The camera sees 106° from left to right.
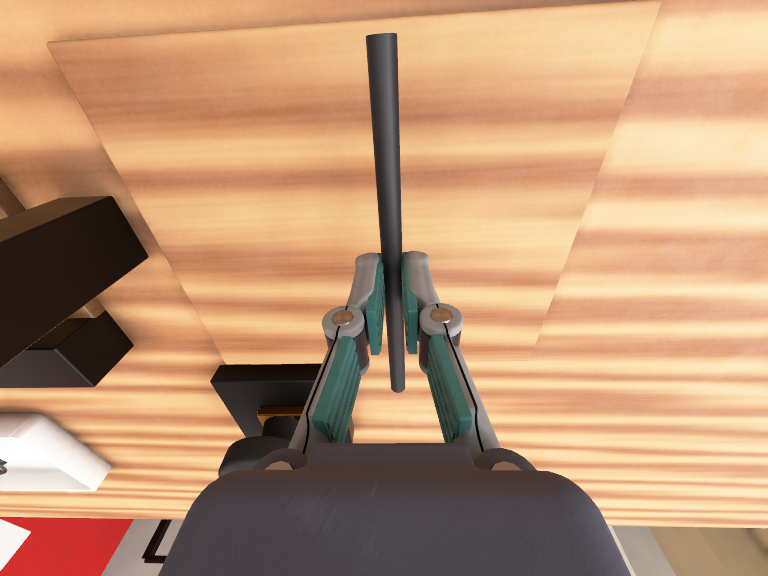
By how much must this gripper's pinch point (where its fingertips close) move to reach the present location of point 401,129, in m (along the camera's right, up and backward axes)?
(0.006, 0.091, -0.029)

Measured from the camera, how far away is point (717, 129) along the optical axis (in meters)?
0.17

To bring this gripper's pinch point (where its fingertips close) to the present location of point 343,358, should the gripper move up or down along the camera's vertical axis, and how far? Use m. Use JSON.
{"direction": "down", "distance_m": 0.021}

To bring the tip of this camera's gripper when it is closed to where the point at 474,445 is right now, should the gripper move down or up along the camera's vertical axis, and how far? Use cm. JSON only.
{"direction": "down", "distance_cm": 3.9}

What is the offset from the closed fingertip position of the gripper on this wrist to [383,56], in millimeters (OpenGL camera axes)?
(-4, 72, 47)

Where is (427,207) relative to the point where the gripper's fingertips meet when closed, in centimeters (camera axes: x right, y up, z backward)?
(2.4, 5.4, -5.6)

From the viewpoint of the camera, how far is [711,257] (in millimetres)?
220

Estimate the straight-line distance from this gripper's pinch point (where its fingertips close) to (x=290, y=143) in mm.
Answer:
110

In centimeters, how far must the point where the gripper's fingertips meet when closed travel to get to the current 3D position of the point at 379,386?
21.7

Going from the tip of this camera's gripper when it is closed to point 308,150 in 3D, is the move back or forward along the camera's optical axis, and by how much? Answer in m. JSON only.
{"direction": "forward", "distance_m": 0.037}

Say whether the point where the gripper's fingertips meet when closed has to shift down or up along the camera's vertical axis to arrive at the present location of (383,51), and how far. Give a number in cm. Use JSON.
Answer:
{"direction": "up", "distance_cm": 7.3}

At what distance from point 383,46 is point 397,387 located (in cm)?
17.1

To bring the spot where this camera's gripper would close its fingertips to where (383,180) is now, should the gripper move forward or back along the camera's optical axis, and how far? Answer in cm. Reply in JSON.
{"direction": "back", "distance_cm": 2.4}

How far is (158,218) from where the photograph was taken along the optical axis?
0.20 metres

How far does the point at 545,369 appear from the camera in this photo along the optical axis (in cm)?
30.0

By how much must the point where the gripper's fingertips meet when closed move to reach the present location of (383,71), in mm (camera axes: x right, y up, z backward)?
(-4, 69, 45)

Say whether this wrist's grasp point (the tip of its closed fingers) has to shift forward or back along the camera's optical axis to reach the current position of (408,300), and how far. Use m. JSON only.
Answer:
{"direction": "back", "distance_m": 0.026}

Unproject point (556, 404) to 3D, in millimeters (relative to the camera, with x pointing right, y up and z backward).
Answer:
(199, -134, -336)
